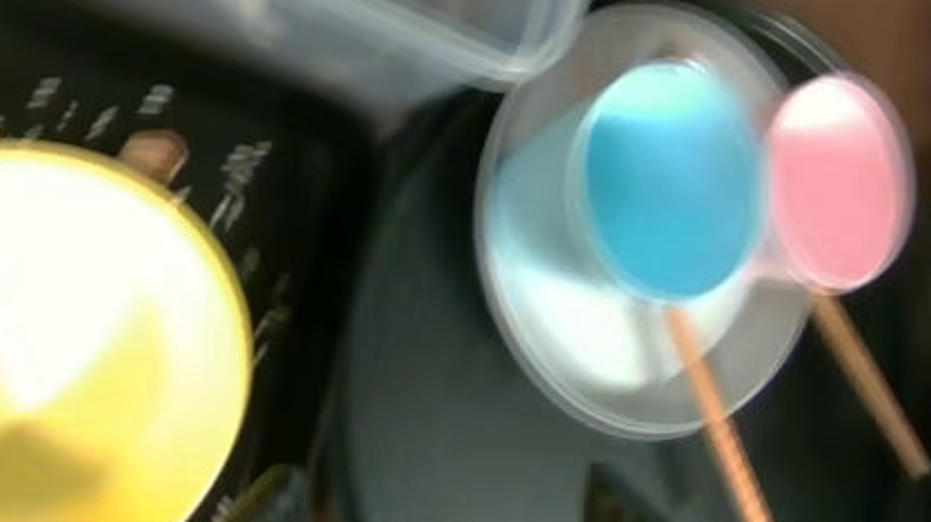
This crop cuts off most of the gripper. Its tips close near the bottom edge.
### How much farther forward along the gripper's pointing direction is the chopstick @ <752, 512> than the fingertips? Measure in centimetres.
16.7 centimetres

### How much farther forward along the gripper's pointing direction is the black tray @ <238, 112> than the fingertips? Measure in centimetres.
18.5 centimetres

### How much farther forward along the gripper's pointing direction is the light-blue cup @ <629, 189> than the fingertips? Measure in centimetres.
17.9 centimetres

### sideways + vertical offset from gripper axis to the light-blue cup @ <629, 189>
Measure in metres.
right: 0.067 metres; down: 0.027 metres

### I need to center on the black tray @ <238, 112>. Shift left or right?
left

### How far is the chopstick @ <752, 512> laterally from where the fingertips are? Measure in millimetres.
right: 136 millimetres

